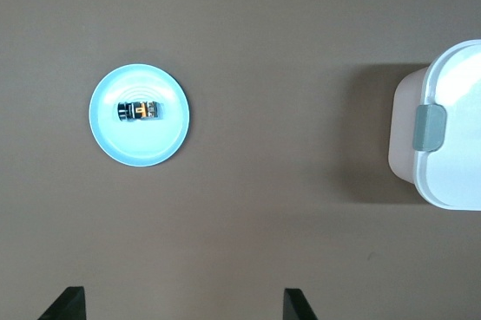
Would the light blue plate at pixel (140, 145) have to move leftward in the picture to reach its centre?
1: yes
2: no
2: no

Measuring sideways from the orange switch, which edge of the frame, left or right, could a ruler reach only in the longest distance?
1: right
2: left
1: right

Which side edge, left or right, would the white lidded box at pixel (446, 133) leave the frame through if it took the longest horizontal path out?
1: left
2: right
1: left

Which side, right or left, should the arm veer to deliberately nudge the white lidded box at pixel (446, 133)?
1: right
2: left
1: right

